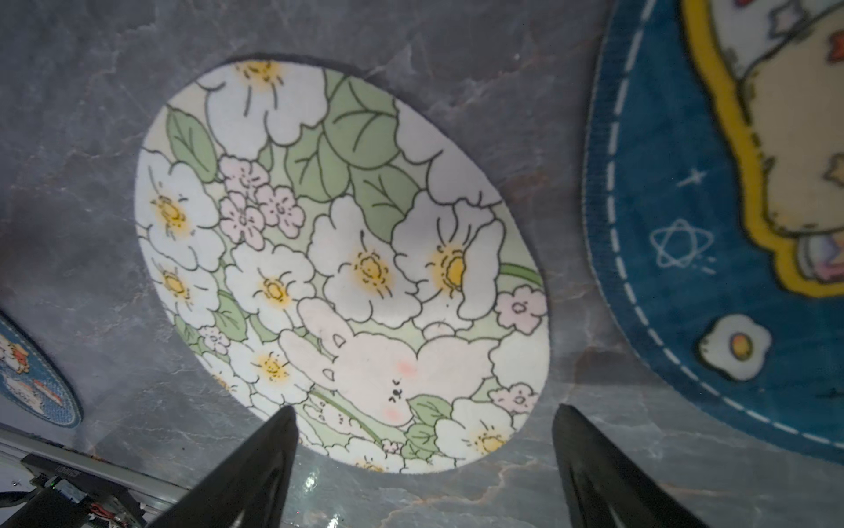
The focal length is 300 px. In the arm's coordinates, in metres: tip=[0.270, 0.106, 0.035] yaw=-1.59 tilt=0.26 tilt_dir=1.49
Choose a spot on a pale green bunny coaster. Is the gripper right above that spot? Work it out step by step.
Pale green bunny coaster: at (341, 265)
Going straight down, the gripper lands at: (438, 371)
Gap right in the image: about -0.037 m
Gap up in the image: about 0.039 m
Image right, in the arm's axes = (cos(yaw), sin(yaw)) = (cos(-1.59), sin(-1.59)) = (-0.019, -1.000)
Image up, in the arm's axes = (-sin(yaw), cos(yaw)) = (1.000, -0.019)
Move = gap right * image right + gap up * image up = -0.037 * (-0.019, -1.000) + 0.039 * (1.000, -0.019) = (0.040, 0.036) m
New position = tip + move = (0.270, 0.106) + (0.040, 0.036) = (0.310, 0.142) m
Length of the move = sqrt(0.040^2 + 0.036^2) = 0.054 m
Lined up (within 0.02 m)? 0.054 >= 0.02, so no
